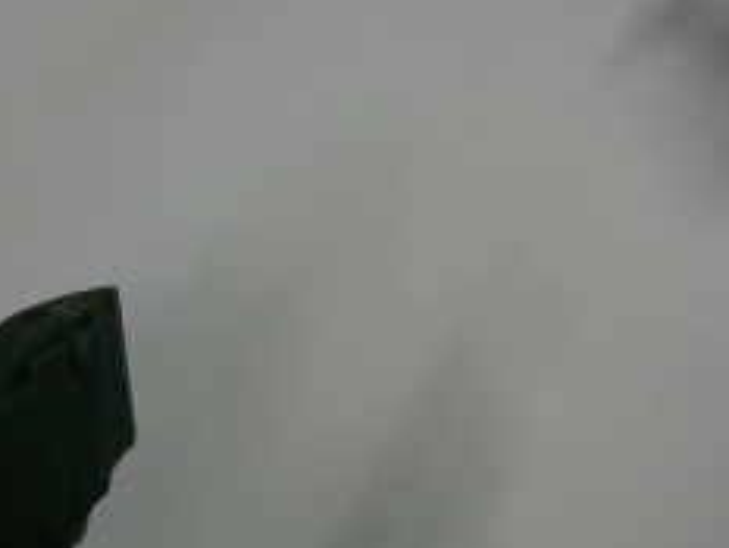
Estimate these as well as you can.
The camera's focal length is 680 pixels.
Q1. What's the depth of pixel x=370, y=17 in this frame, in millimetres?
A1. ~318 millimetres

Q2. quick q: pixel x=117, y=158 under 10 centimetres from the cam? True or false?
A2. false

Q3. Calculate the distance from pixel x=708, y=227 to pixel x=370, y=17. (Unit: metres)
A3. ~0.177 metres

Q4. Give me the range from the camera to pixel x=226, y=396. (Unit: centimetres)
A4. ~21.6 centimetres

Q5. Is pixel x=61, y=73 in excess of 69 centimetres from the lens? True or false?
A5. false

